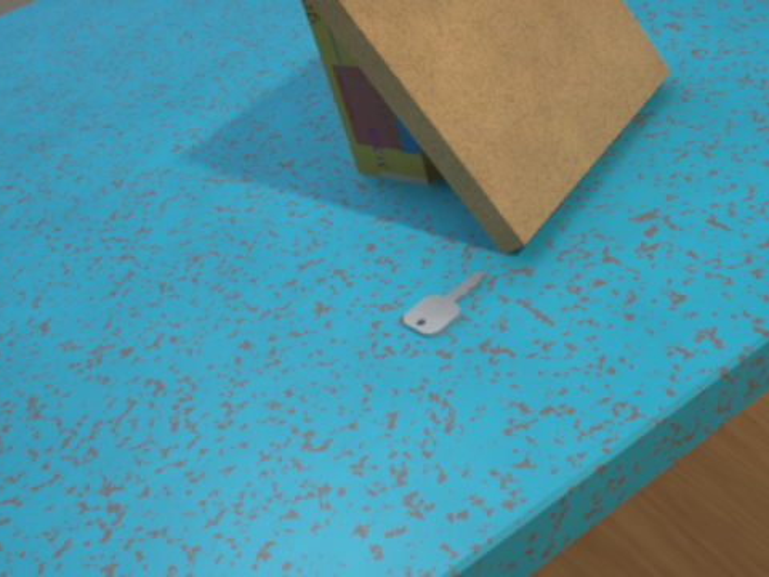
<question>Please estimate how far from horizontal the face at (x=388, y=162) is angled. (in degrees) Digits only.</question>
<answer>90</answer>
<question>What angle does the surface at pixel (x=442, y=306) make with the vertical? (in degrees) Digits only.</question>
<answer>89</answer>
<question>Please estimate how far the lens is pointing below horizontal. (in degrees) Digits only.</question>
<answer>36</answer>
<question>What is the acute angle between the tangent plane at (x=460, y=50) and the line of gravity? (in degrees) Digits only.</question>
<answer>31</answer>
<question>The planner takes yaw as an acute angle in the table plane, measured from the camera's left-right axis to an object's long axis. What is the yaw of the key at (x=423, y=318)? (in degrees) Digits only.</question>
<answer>41</answer>
